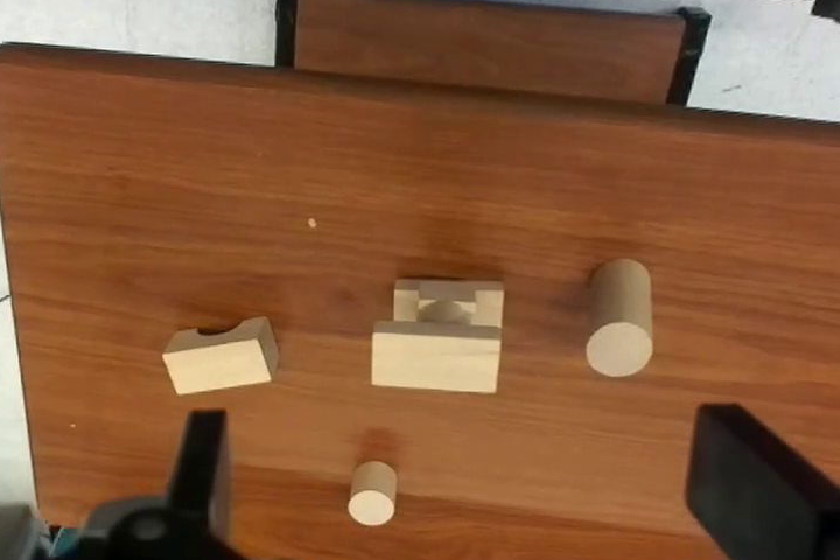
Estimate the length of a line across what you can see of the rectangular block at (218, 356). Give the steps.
Real size: about 6.8 cm
Opposite edges: (166, 366), (275, 347)
Size in the image = sqrt((275 - 166)^2 + (366 - 347)^2) = 111 px
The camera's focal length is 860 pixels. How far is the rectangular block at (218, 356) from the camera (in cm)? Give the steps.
Depth = focal length * real size / size in the image = 860 * 6.8 / 111 = 52.7 cm
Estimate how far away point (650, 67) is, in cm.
103.2
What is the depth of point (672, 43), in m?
1.015
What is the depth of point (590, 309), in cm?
45.3
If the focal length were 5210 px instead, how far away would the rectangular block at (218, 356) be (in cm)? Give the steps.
Depth = focal length * real size / size in the image = 5210 * 6.8 / 111 = 319.2 cm
